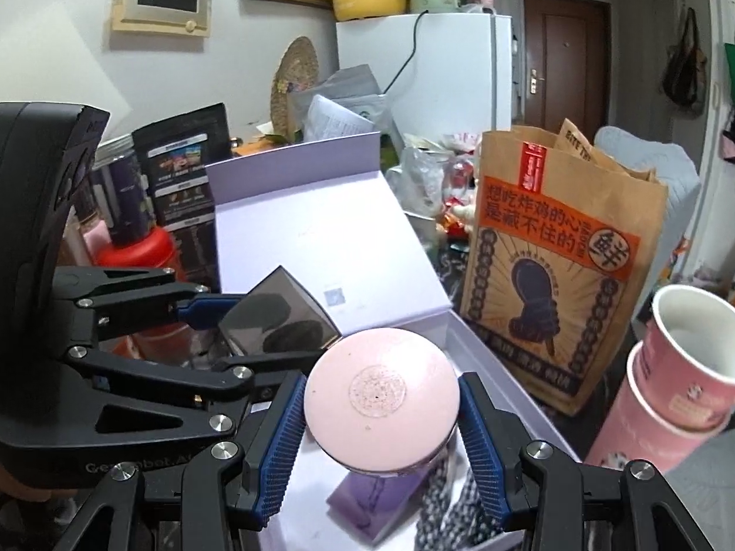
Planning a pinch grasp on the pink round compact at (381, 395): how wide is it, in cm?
~5 cm
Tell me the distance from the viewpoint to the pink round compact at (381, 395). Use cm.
~11 cm
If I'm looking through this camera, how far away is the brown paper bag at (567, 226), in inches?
~10 in
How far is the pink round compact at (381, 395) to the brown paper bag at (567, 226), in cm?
~21 cm
